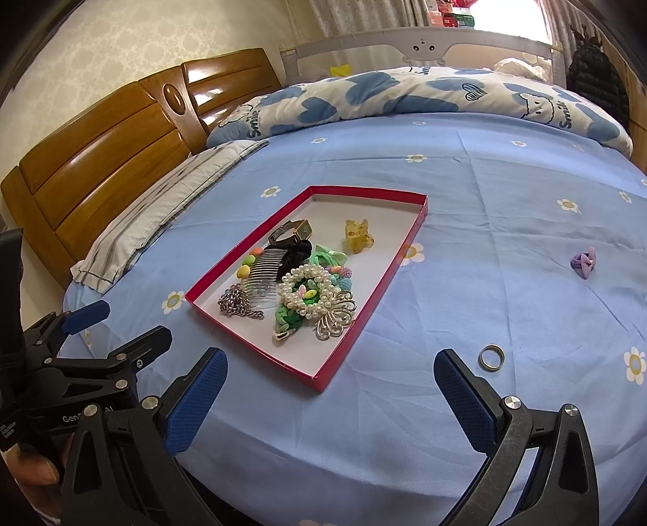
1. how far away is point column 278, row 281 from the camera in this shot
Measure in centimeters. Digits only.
29.4
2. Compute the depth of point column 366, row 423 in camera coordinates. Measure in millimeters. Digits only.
161
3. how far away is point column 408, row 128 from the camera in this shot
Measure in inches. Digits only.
24.4
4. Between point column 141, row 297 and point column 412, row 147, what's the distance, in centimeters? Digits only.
65.2
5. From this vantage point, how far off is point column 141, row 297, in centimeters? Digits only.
34.8
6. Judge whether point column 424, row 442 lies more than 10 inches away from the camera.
no
